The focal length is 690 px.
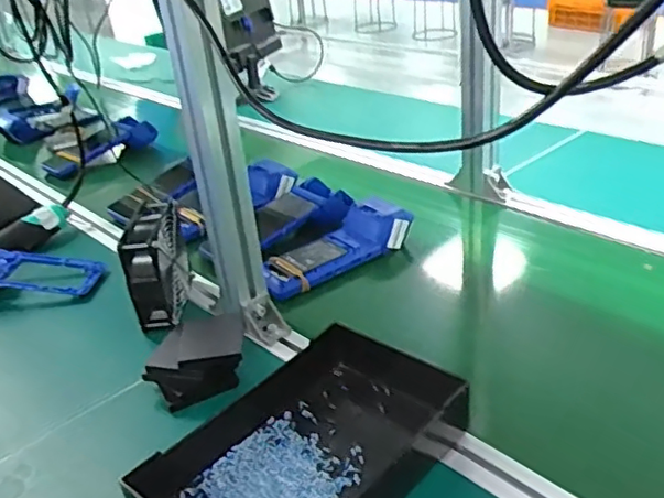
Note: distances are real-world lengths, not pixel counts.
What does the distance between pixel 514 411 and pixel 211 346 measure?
65.8cm

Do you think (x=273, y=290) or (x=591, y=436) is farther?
(x=591, y=436)

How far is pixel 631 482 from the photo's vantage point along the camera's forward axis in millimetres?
1159

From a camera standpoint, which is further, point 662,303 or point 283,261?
point 662,303

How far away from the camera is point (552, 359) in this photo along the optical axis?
3.846ft

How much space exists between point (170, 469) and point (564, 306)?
2.536ft

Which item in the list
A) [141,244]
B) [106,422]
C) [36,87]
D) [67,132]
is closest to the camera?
[106,422]

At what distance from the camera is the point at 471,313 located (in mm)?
1126

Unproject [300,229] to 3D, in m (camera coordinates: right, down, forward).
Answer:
(-0.044, -0.027, 0.952)

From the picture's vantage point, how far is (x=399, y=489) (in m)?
0.552

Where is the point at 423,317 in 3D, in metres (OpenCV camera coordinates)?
(0.141, 0.106, 1.059)

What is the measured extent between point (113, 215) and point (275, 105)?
0.572 meters

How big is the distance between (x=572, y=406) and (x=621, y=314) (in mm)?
179

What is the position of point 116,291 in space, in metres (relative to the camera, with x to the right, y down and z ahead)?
(-0.280, 0.055, 0.895)

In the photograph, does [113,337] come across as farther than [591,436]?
No

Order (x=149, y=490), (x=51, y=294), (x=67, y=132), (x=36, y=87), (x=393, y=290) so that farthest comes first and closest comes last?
(x=36, y=87) → (x=67, y=132) → (x=393, y=290) → (x=51, y=294) → (x=149, y=490)

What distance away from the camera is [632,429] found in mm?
1153

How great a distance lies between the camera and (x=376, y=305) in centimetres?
97.5

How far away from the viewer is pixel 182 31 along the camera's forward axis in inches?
25.27

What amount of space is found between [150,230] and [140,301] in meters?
0.080

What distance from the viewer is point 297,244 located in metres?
0.952

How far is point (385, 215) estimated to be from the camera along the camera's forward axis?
3.005 ft

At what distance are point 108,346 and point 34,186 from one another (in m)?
0.515
